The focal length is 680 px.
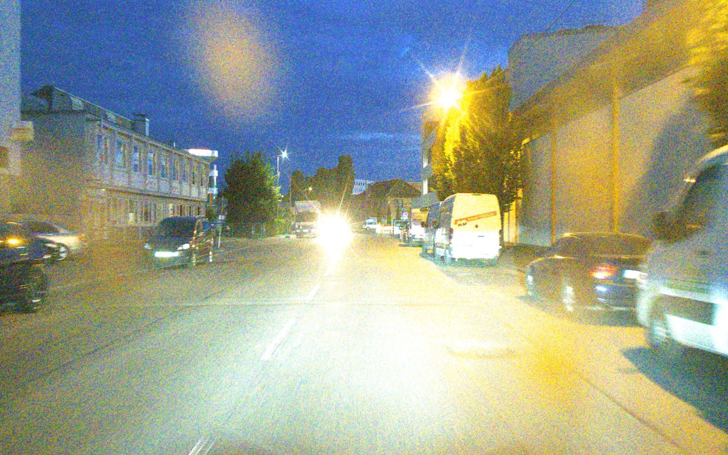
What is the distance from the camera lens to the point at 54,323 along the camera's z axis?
35.1 feet

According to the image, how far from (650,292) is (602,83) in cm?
2114

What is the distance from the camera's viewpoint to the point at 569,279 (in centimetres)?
1173

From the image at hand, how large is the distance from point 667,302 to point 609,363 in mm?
1002

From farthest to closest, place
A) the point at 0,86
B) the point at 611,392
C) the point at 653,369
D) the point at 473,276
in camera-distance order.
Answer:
the point at 0,86 → the point at 473,276 → the point at 653,369 → the point at 611,392

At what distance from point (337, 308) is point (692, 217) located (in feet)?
21.5

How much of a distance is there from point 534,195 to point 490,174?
107 inches

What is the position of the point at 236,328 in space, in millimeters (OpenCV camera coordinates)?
(-1834, 1382, 9716)

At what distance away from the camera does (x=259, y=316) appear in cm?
1082

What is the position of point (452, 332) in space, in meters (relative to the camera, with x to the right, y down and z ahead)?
(1.23, 1.39, 9.33)

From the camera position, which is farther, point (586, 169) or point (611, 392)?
point (586, 169)

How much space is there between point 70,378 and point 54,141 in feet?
111

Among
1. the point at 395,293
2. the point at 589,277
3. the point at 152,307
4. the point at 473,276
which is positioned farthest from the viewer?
the point at 473,276

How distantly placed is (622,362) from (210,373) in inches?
176

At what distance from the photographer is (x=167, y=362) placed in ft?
24.2

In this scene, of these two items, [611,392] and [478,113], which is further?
[478,113]

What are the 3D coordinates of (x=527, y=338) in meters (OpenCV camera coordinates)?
(2.16, 1.41, 8.92)

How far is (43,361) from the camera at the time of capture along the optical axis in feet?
25.0

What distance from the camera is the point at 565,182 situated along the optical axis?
32147mm

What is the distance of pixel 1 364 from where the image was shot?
7566 millimetres

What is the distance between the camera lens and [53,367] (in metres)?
7.34

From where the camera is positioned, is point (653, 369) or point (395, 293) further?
point (395, 293)

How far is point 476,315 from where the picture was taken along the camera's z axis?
11079 mm
